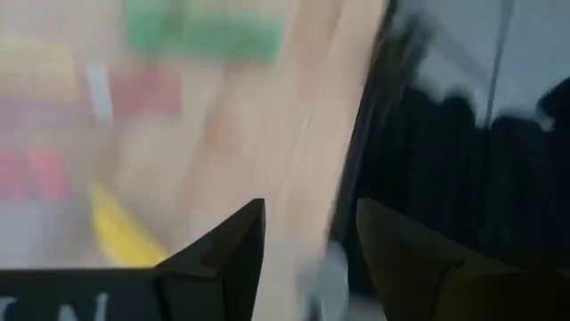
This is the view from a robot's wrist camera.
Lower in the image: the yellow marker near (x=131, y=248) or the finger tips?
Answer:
the yellow marker near (x=131, y=248)
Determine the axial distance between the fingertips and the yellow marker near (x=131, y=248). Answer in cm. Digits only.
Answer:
7.9
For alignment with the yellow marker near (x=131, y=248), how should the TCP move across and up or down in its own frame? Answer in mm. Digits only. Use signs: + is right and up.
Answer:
(-125, -75)
